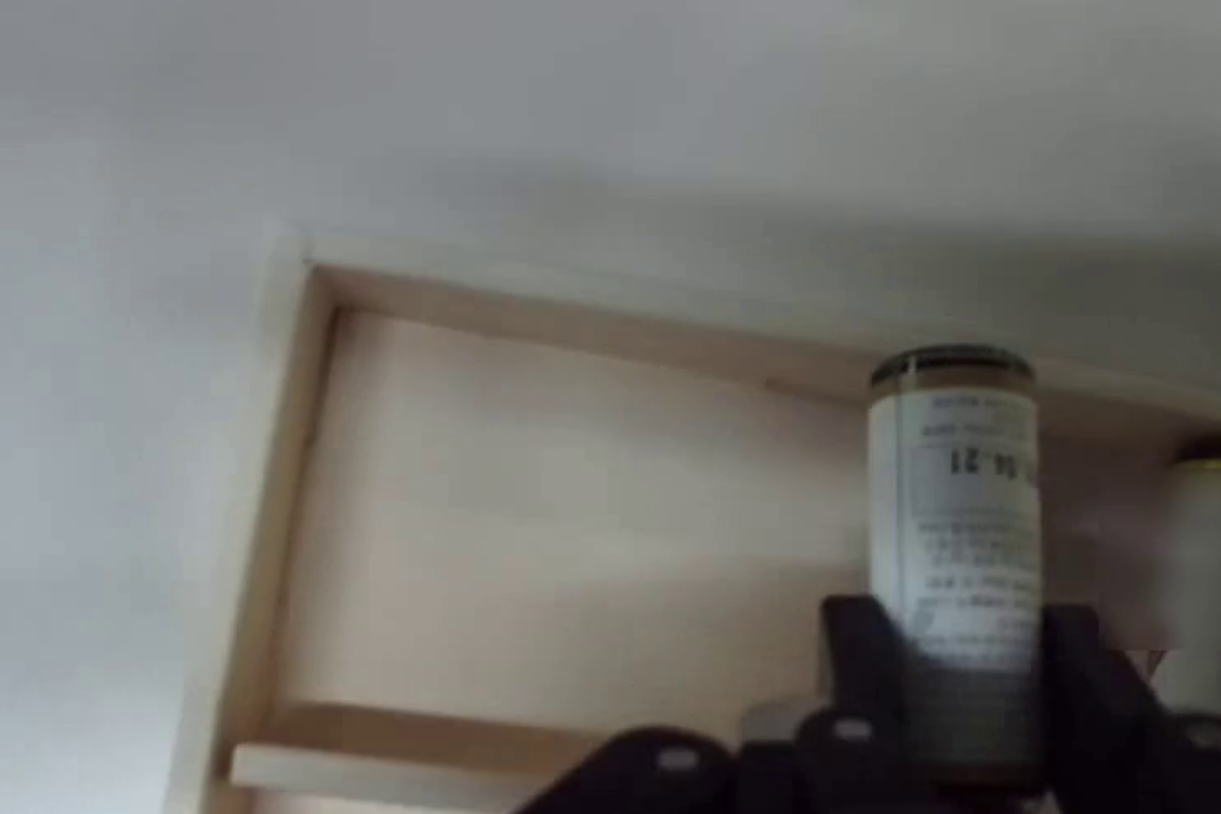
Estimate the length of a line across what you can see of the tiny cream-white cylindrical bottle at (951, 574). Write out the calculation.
Physical size ~ 2.3 cm
Edges: (869, 577), (1043, 571)
Size in pixels = sqrt((1043 - 869)**2 + (577 - 571)**2) = 174 px
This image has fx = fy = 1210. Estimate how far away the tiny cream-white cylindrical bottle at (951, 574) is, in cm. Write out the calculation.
Depth = focal length * physical size / size in pixels = 1210 * 2.3 / 174 = 16.0 cm
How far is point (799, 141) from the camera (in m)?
0.246
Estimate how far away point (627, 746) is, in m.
0.122
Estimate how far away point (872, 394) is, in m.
0.176
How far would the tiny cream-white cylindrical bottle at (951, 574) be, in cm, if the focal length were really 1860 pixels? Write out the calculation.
Depth = focal length * physical size / size in pixels = 1860 * 2.3 / 174 = 24.6 cm
